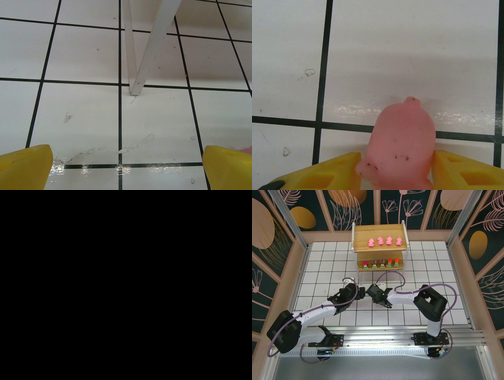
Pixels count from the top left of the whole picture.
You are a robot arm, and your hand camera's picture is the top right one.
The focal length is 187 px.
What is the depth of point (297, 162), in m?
0.11
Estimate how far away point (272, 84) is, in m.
0.11
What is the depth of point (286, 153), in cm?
10.8
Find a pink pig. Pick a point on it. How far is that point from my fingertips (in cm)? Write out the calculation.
Where the fingertips would meet: at (396, 161), depth ≈ 9.3 cm
Pink pig: at (401, 159), depth ≈ 7.8 cm
Ahead = object depth - fingertip depth = 7.8 - 9.3 = -1.5 cm
Right of the fingertips ≈ 0.2 cm
Down from the fingertips ≈ -0.7 cm
Distance = sqrt(ahead^2 + right^2 + down^2) = sqrt((-1.5)^2 + 0.2^2 + (-0.7)^2) = 1.7 cm
